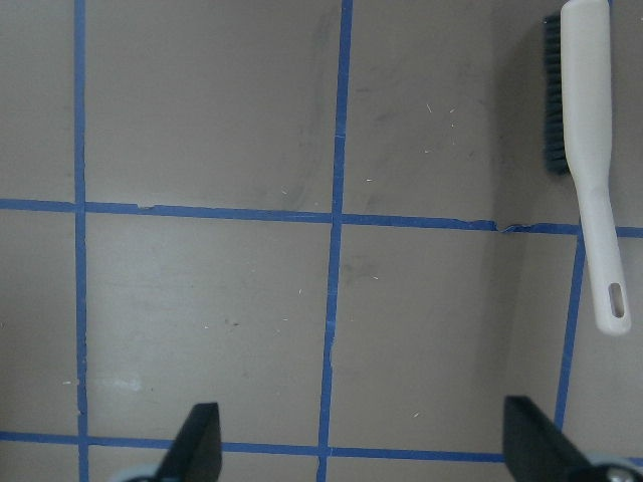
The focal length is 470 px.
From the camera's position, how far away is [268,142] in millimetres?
432

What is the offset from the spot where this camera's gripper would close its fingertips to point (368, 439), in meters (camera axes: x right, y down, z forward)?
(0.034, 0.142, 0.311)

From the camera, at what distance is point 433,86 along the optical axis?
42.6 centimetres

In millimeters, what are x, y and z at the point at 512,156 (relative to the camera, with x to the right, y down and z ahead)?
(177, -81, 435)

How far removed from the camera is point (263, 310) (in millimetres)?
454

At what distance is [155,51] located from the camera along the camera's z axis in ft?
1.381

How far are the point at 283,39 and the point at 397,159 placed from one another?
0.149m

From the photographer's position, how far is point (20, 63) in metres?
0.421

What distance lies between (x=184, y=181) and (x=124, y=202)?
2.40 inches

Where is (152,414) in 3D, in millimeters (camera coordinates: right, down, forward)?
(-171, 172, 468)

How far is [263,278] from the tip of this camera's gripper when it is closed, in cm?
29.8

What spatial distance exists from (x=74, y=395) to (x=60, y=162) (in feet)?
0.754

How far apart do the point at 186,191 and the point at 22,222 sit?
0.524 ft

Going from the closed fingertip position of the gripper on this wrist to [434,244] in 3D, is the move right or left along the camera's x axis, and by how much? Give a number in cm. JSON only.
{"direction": "right", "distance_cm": 9.4}

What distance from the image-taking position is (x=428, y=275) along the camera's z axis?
449 millimetres

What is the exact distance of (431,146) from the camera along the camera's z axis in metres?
0.433

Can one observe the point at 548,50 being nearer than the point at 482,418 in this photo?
Yes

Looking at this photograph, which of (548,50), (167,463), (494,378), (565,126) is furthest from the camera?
(494,378)

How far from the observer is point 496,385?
1.524 feet

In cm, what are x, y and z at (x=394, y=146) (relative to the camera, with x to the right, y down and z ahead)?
(6.6, -9.0, 43.3)

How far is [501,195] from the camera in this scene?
17.30 inches

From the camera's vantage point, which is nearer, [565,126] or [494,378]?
[565,126]

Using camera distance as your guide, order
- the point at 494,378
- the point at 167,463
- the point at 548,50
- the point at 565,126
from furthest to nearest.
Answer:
the point at 494,378 > the point at 548,50 > the point at 565,126 > the point at 167,463

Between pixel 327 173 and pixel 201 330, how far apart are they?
0.642 ft

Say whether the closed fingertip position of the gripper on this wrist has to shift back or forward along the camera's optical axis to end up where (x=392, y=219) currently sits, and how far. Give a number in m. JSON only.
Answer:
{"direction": "forward", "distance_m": 0.282}

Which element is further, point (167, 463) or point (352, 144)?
point (352, 144)

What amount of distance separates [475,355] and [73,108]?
0.448m
